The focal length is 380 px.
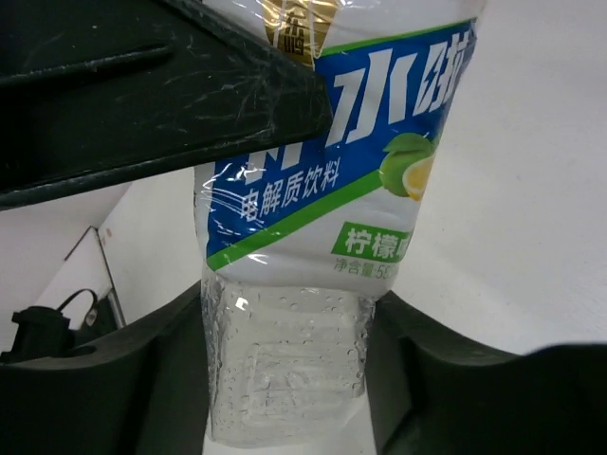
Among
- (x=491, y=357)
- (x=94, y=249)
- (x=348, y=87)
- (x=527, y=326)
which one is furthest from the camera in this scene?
(x=94, y=249)

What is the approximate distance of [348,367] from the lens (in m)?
0.115

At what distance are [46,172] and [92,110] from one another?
17 millimetres

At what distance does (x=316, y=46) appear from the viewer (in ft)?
0.264

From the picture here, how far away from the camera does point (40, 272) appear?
73.7 centimetres

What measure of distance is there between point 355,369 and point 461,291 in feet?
0.712

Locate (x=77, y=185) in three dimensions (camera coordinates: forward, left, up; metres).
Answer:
(0.081, 0.050, 0.010)

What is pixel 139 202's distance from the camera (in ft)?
2.214

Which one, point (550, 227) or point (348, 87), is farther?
point (550, 227)

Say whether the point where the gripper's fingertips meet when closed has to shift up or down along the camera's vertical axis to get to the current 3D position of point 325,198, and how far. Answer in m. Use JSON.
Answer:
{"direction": "up", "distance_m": 0.027}

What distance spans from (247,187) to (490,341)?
26.0 cm

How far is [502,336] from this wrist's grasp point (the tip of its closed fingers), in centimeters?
20.5

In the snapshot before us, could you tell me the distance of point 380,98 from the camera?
85 millimetres

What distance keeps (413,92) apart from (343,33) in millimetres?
21

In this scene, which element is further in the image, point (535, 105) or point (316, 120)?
point (535, 105)

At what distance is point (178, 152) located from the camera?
8.2cm

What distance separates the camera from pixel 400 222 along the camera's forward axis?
0.097 meters

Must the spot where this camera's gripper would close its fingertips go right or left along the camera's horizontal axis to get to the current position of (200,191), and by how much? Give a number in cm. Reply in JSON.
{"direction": "left", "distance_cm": 2.0}

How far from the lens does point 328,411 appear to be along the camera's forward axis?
119 mm

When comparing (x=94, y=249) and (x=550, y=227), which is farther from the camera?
(x=94, y=249)

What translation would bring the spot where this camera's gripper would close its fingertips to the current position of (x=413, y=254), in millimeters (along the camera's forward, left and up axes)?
(189, -102, -3)

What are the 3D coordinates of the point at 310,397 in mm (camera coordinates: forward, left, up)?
(116, -2, -52)

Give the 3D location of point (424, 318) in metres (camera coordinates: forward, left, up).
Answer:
(0.095, -0.030, -0.023)

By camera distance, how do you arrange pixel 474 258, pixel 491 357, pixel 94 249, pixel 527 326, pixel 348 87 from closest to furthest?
pixel 491 357, pixel 348 87, pixel 527 326, pixel 474 258, pixel 94 249

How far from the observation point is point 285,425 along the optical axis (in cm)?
11.7

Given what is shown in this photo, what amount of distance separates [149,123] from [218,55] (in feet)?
0.070
